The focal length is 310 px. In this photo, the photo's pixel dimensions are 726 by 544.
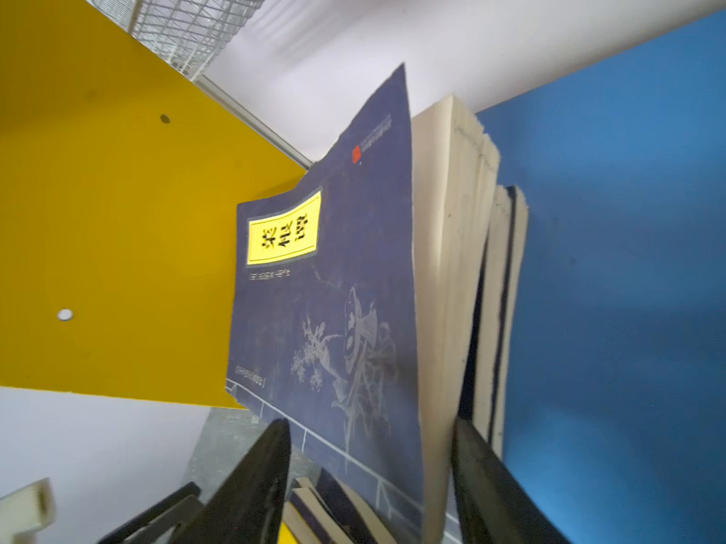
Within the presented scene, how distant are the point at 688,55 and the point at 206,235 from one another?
0.27 meters

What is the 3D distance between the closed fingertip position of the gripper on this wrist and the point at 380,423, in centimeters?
0.7

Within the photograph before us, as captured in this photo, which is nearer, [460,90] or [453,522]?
[453,522]

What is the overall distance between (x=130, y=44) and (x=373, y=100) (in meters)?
0.19

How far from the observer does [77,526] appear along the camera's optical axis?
1.698 ft

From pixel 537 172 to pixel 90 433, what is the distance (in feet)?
2.28

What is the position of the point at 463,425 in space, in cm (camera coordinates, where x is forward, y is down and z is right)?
(8.9, 4.1, 2.9)

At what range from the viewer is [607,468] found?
102 millimetres

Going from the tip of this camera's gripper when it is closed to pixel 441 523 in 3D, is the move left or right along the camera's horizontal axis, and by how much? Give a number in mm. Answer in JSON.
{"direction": "right", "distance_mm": 20}

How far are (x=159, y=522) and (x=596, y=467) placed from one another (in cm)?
28.8

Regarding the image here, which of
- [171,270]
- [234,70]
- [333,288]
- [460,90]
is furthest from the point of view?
[234,70]

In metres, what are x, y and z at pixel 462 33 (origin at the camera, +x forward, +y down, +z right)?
(0.299, -0.224, 0.099)

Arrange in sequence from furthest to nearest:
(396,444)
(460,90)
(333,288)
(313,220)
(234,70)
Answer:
(234,70)
(460,90)
(313,220)
(333,288)
(396,444)

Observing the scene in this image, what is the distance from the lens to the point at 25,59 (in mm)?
160

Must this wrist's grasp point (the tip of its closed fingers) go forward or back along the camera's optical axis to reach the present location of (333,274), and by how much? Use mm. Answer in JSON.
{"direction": "forward", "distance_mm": 34}

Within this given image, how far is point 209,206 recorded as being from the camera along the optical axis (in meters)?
0.22

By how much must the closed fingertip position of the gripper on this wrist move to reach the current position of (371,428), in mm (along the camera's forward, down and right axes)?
(1, -2, 3)

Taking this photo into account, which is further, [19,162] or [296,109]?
[296,109]

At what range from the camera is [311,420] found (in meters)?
0.13

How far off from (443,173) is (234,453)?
54.3 centimetres

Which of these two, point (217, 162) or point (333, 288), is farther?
point (217, 162)

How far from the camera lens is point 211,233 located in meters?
0.22

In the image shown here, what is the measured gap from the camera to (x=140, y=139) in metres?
0.20

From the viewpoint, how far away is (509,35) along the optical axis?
28.3cm

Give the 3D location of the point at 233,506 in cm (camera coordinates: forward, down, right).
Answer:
(6.3, 4.4, -2.6)

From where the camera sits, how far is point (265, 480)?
0.07m

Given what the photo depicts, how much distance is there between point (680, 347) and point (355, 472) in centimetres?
11.3
